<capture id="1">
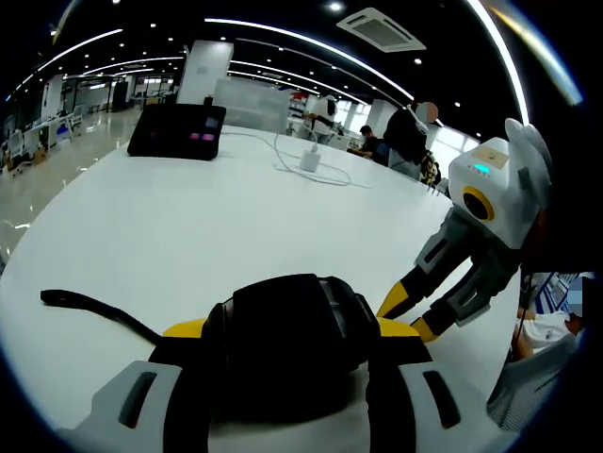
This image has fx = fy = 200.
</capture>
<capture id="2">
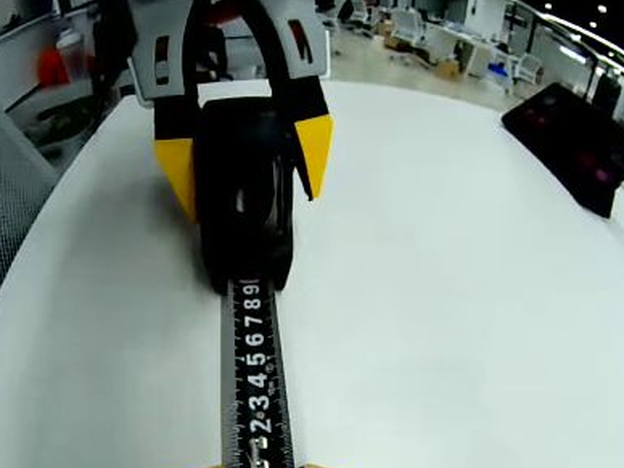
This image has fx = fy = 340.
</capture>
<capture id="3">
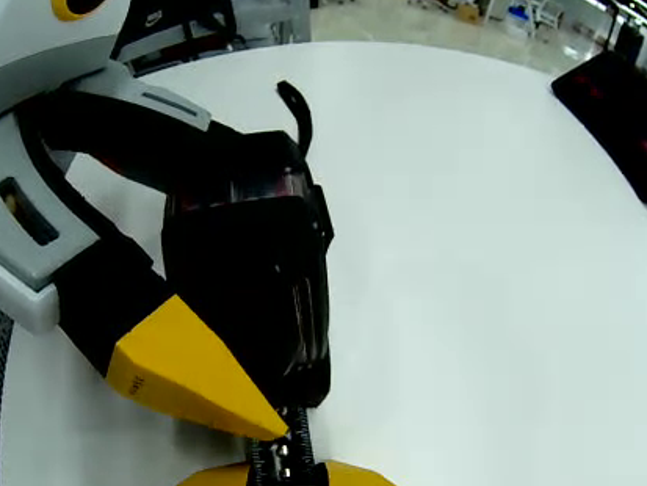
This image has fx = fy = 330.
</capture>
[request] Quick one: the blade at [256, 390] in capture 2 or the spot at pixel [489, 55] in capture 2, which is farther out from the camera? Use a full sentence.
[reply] From the camera's viewpoint, the farther of the spot at pixel [489, 55] in capture 2 and the blade at [256, 390] in capture 2 is the spot at pixel [489, 55] in capture 2.
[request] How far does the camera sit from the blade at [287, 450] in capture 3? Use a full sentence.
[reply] The depth at the blade at [287, 450] in capture 3 is 9.4 cm.
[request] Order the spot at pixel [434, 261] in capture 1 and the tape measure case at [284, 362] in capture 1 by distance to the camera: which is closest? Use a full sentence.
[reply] From the camera's viewpoint, the closer of the spot at pixel [434, 261] in capture 1 and the tape measure case at [284, 362] in capture 1 is the tape measure case at [284, 362] in capture 1.
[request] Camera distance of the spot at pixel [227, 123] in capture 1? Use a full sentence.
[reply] The spot at pixel [227, 123] in capture 1 lies at roughly 94.0 cm from the camera.
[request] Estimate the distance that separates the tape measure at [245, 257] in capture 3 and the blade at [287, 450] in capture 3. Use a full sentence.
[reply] The tape measure at [245, 257] in capture 3 and the blade at [287, 450] in capture 3 sit about 6.5 cm from each other.
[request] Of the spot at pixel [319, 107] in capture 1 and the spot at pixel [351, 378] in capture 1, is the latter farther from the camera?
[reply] No.
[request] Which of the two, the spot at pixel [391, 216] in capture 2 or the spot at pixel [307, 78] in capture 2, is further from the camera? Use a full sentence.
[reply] Measured from the camera, the farther of the spot at pixel [391, 216] in capture 2 and the spot at pixel [307, 78] in capture 2 is the spot at pixel [391, 216] in capture 2.
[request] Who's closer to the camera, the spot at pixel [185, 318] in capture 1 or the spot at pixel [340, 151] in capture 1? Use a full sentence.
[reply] In the depth comparison of the spot at pixel [185, 318] in capture 1 and the spot at pixel [340, 151] in capture 1, the closer one is the spot at pixel [185, 318] in capture 1.
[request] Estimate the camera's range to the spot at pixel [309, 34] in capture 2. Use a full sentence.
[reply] The distance from the camera to the spot at pixel [309, 34] in capture 2 comes out to 15.7 cm.
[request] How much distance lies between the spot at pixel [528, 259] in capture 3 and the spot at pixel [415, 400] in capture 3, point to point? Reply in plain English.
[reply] Straight-line distance, the spot at pixel [528, 259] in capture 3 to the spot at pixel [415, 400] in capture 3: 10.8 cm.
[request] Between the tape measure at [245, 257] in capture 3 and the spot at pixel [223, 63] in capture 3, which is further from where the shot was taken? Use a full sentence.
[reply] Seen from the camera, of the spot at pixel [223, 63] in capture 3 and the tape measure at [245, 257] in capture 3 the further one is the spot at pixel [223, 63] in capture 3.
